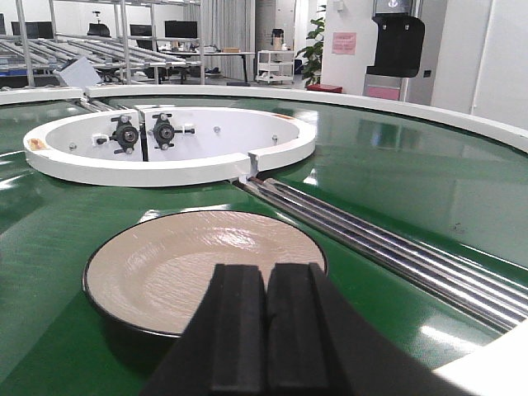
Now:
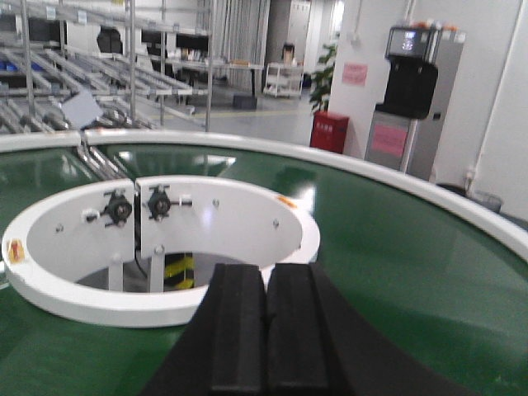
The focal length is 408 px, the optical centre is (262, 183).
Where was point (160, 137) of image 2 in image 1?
[158, 89]
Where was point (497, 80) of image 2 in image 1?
[484, 31]
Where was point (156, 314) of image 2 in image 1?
[171, 175]
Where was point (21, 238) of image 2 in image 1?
[40, 138]
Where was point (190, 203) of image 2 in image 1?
[192, 131]
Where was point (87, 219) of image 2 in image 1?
[98, 141]
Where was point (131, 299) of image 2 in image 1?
[149, 164]
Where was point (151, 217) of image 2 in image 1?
[157, 147]
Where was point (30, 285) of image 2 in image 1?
[51, 160]
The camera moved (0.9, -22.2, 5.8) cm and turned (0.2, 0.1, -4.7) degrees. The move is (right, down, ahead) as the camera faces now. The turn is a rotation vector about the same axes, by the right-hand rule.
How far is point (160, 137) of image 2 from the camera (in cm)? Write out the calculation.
In image 1: (158, 89)
Lens distortion: small
With the camera's turn undone = (158, 89) rotated by (-0.2, -0.1, 4.7) degrees = (165, 82)
Shift in y = 82 − 137 = -55 px
Pixels from centre = 82 − 183 = -101 px
Depth = (focal length × move down − pixels from centre × move ahead) / shift = (408 × (-22.2) − (-101) × 5.8) / (-55) = (-9057.6 − (-585.8)) / (-55) = -8471.8 / (-55) = 154.0 cm
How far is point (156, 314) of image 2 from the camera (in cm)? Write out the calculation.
In image 1: (171, 175)
Lens distortion: small
With the camera's turn undone = (171, 175) rotated by (-0.2, -0.1, 4.7) degrees = (171, 169)
Shift in y = 169 − 314 = -145 px
Pixels from centre = 169 − 183 = -14 px
Depth = (focal length × move down − pixels from centre × move ahead) / shift = (408 × (-22.2) − (-14) × 5.8) / (-145) = (-9057.6 − (-81.2)) / (-145) = -8976.4 / (-145) = 61.9 cm
